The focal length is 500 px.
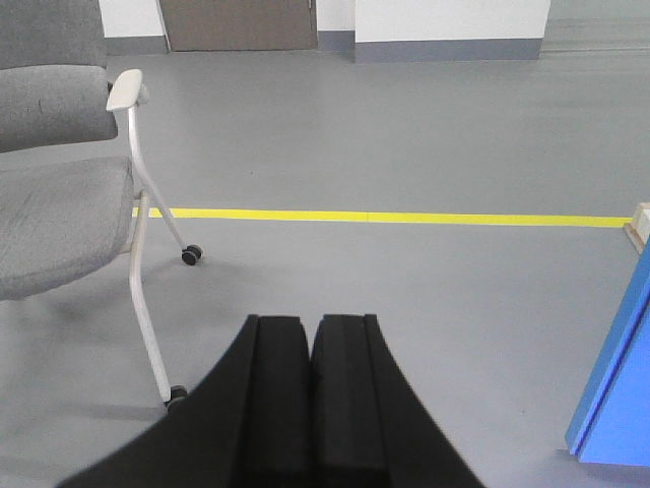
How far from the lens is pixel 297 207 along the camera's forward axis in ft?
5.697

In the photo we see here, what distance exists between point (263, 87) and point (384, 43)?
28.50 inches

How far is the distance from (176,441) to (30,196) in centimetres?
114.6

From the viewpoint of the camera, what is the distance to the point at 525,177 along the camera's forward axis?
1.789 metres

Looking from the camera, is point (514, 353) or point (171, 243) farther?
point (171, 243)

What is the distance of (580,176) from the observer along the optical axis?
1.772 meters

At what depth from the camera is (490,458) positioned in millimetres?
986

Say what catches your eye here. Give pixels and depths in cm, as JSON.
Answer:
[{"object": "chair", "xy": [71, 193], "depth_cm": 106.5}, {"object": "door", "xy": [620, 397], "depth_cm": 82.5}]

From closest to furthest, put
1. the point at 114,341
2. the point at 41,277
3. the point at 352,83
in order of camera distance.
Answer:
1. the point at 41,277
2. the point at 114,341
3. the point at 352,83

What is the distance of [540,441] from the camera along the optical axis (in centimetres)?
100.5

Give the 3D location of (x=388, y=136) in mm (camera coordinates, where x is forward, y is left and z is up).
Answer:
(2114, -317, 356)

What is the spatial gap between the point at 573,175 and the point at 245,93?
1610 millimetres

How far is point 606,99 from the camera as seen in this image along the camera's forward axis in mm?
2259

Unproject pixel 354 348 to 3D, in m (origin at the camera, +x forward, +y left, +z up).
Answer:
(0.116, -0.010, -0.029)

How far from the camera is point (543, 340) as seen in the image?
120.7 centimetres

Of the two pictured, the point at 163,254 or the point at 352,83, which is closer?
the point at 163,254

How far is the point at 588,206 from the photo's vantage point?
64.03 inches

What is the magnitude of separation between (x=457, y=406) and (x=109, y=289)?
0.991 meters
